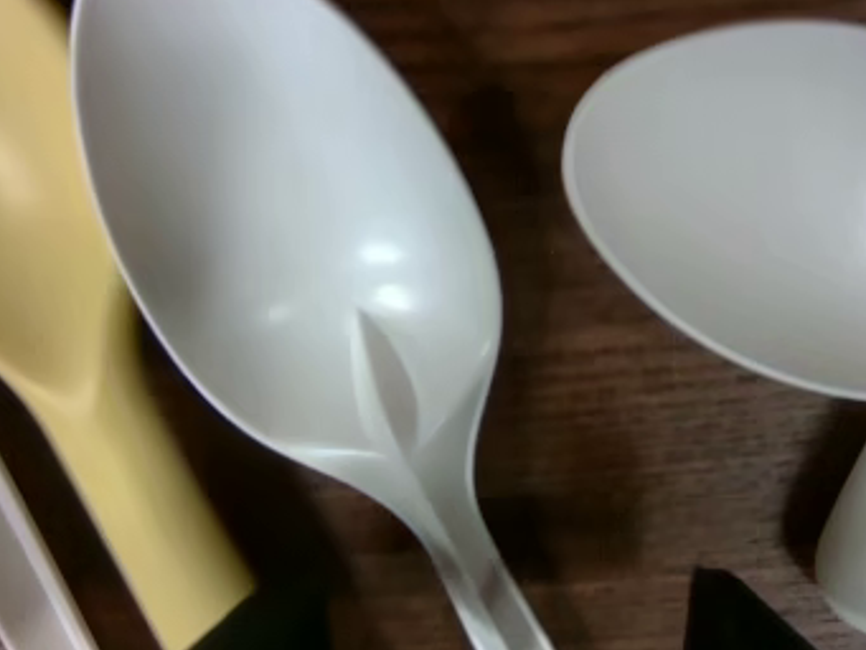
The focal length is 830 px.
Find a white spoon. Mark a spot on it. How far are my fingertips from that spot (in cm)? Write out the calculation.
Where the fingertips would meet: at (503, 605), depth ≈ 9.5 cm
White spoon: at (285, 201), depth ≈ 8.7 cm
Forward = object depth − fingertip depth = 8.7 − 9.5 = -0.8 cm
Right of the fingertips ≈ -2.3 cm
Down from the fingertips ≈ -4.5 cm
Straight-line distance = √(forward² + right² + down²) = √((-0.8)² + (-2.3)² + (-4.5)²) = 5.1 cm
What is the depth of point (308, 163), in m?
0.09
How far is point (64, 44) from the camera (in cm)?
8.4
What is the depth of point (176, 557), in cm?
10.2
